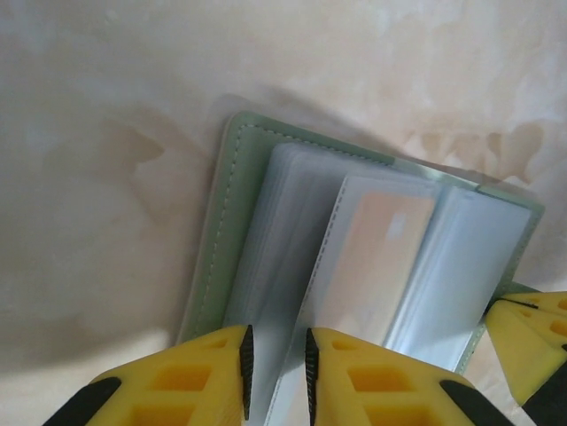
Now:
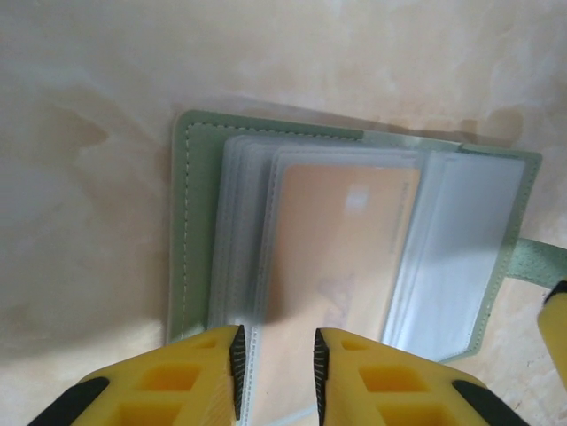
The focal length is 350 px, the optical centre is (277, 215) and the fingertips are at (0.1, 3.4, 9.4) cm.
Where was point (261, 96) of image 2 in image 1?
[309, 109]
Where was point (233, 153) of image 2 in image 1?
[279, 159]
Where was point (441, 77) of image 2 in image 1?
[473, 92]
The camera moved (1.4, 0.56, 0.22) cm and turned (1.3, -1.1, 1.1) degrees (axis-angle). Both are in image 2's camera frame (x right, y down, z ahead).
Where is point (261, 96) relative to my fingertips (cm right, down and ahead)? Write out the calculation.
In image 1: (309, 109)
Lens distortion: small
With the camera's turn undone = (309, 109) rotated by (-1.3, 1.1, -1.1) degrees = (314, 117)
Parallax in x = 314 - 261 = 53 px
Pixels from centre = 314 - 277 = 37 px
Depth = (focal length × move right - pixels from centre × move ahead) / parallax = (350 × 1.4 - 37 × 0.22) / 53 = (490 - 8.14) / 53 = 481.86 / 53 = 9.1 cm
Right of the camera = (x - centre x) × depth / focal length = (261 - 277) × 9.1 / 350 = -0.4 cm
Down from the camera = (y - centre y) × depth / focal length = (96 - 215) × 9.1 / 350 = -3.1 cm
From the fingertips = (right, down, depth) - fingertips = (-0.4, -3.1, 9.1) - (0.1, 3.4, 9.4) = (-0.5, -6.5, -0.3) cm
Is that point where the fingertips would close? no
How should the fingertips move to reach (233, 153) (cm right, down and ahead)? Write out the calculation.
In image 1: (279, 159)
Lens distortion: small
With the camera's turn undone = (279, 159) rotated by (-1.3, 1.1, -1.1) degrees = (285, 167)
Parallax in x = 285 - 233 = 52 px
Pixels from centre = 285 - 277 = 8 px
Depth = (focal length × move right - pixels from centre × move ahead) / parallax = (350 × 1.4 - 8 × 0.22) / 52 = (490 - 1.76) / 52 = 488.24 / 52 = 9.4 cm
Right of the camera = (x - centre x) × depth / focal length = (233 - 277) × 9.4 / 350 = -1.2 cm
Down from the camera = (y - centre y) × depth / focal length = (153 - 215) × 9.4 / 350 = -1.7 cm
From the fingertips = (right, down, depth) - fingertips = (-1.2, -1.7, 9.4) - (0.1, 3.4, 9.4) = (-1.3, -5.1, 0.0) cm
Is that point where the fingertips would close? no
